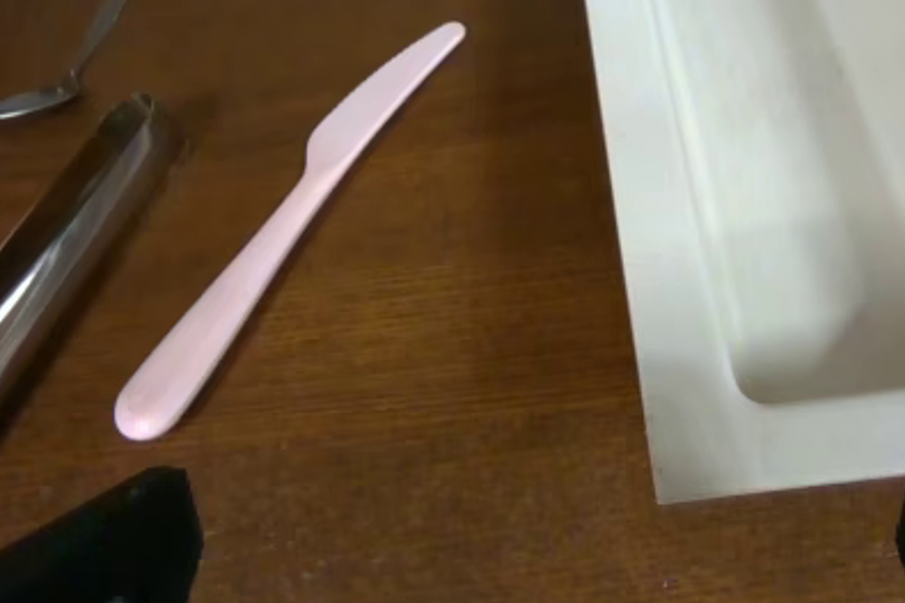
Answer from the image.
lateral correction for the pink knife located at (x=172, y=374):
Left
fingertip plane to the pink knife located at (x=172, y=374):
4.2 in
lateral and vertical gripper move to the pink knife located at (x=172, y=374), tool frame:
4.4 in to the left / 2.3 in down
